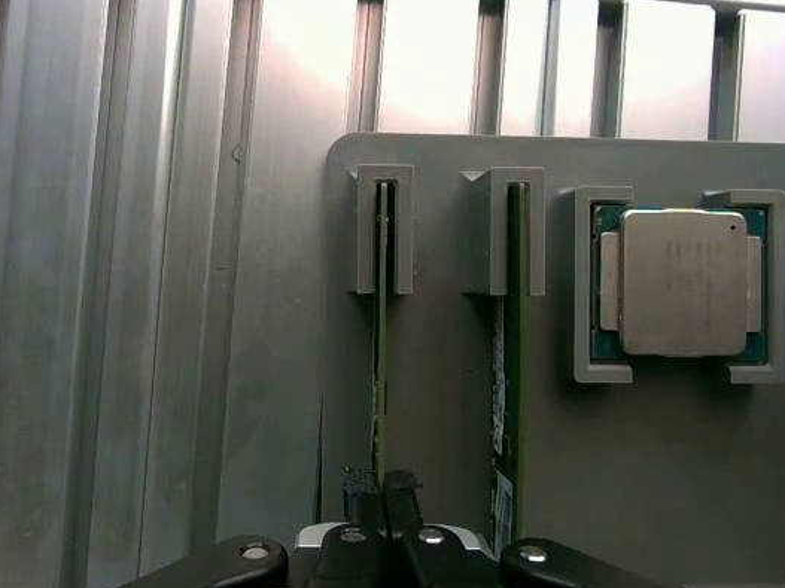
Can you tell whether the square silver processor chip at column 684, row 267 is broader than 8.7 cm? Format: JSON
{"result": false}
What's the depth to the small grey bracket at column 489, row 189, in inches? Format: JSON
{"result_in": 6}
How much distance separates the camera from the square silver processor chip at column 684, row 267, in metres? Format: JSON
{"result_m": 0.17}
